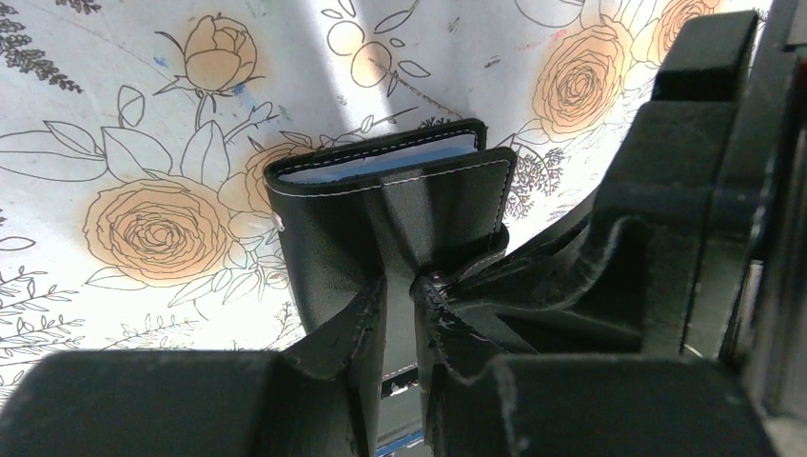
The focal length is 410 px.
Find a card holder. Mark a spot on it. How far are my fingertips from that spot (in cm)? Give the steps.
Where the fingertips would meet: pixel (399, 284), depth: about 14.9 cm
Card holder: pixel (387, 202), depth: about 12.2 cm
Forward = object depth - fingertip depth = 12.2 - 14.9 = -2.7 cm
Right of the fingertips: about -0.3 cm
Down from the fingertips: about -2.8 cm
Total distance = sqrt(forward^2 + right^2 + down^2) = sqrt((-2.7)^2 + (-0.3)^2 + (-2.8)^2) = 3.9 cm
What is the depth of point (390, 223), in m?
0.13
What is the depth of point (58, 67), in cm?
9.1
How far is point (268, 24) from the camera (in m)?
0.10
